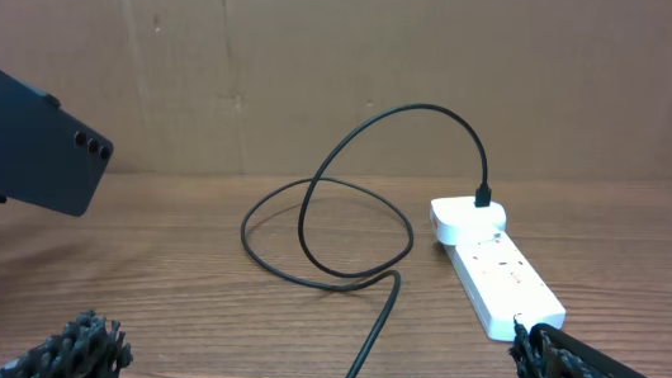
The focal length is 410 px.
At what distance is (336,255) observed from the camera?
0.442m

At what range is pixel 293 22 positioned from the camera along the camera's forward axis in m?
0.542

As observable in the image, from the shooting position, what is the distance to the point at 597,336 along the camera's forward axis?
1.095 ft

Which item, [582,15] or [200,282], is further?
[582,15]

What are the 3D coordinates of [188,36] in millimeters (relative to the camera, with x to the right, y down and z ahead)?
(-202, -209, 558)

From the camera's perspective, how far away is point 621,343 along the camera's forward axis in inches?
12.87

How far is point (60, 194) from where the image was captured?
1.099 feet

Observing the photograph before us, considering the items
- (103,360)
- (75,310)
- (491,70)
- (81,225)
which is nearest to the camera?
(103,360)

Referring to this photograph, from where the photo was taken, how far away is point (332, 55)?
0.557 metres

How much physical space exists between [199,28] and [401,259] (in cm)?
40.4

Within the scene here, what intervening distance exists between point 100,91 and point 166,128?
0.108 m

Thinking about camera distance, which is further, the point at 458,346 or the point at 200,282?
the point at 200,282

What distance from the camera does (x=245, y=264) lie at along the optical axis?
43.0cm

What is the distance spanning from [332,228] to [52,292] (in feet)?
0.972

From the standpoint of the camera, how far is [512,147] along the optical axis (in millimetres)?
597

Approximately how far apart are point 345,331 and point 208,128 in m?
0.397

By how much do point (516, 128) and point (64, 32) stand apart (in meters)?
0.652

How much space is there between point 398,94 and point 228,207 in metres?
0.279

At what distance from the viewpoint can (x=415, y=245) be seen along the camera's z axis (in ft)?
1.499

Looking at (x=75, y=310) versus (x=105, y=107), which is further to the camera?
(x=105, y=107)

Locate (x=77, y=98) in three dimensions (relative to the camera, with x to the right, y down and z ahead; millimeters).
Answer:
(-390, -137, 608)

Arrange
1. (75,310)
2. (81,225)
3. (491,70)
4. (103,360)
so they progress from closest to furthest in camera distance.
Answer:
(103,360), (75,310), (81,225), (491,70)

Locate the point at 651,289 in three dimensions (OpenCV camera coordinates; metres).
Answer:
(0.292, 0.094, 0.385)
